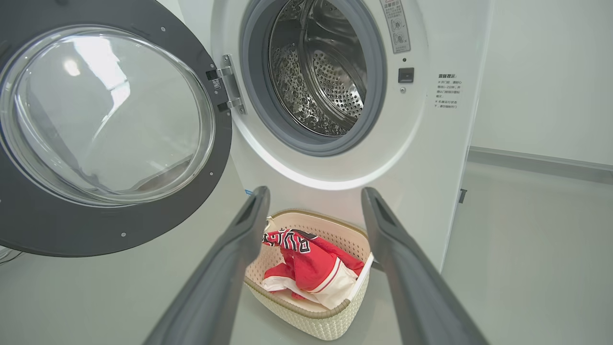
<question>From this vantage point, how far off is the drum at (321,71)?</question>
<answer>63.7 cm.</answer>
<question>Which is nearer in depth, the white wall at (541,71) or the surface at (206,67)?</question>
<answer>The surface at (206,67).</answer>
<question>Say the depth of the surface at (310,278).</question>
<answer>44.5 cm.</answer>
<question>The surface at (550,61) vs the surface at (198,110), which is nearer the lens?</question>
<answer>The surface at (198,110).</answer>
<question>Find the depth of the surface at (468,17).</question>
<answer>24.3 cm.</answer>
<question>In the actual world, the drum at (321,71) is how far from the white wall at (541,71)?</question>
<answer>61.6 cm.</answer>
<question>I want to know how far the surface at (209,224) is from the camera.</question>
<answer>82.1 cm.</answer>
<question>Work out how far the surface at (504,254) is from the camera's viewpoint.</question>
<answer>53.7 cm.</answer>
